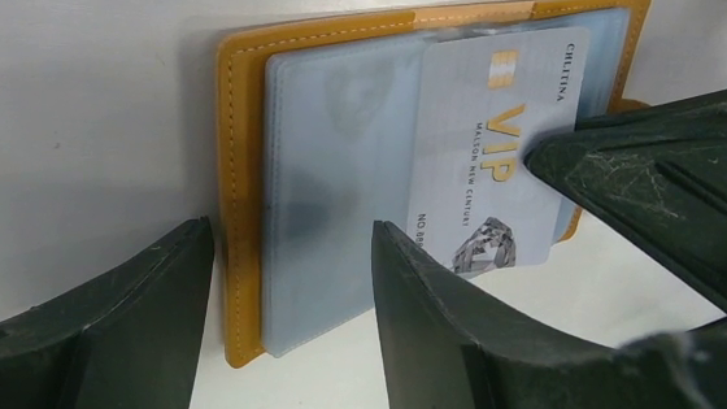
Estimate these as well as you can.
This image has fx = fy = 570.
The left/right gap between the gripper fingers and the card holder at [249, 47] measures 0.01m left.
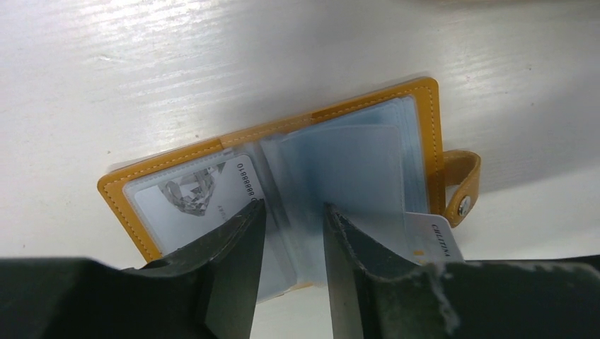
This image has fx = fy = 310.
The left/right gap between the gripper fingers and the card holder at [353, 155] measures 0.03m right.
